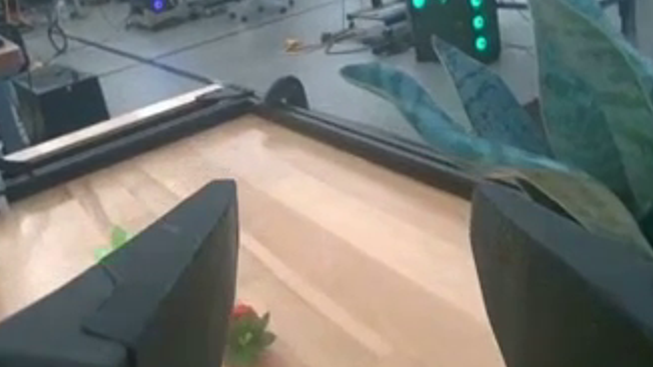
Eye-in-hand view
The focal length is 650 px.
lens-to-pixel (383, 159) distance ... 61.7 cm
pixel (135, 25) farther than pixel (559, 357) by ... 515.8 cm
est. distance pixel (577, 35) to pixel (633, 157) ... 4.2 cm
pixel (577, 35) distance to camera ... 19.7 cm
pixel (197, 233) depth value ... 8.4 cm
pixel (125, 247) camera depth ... 8.0 cm
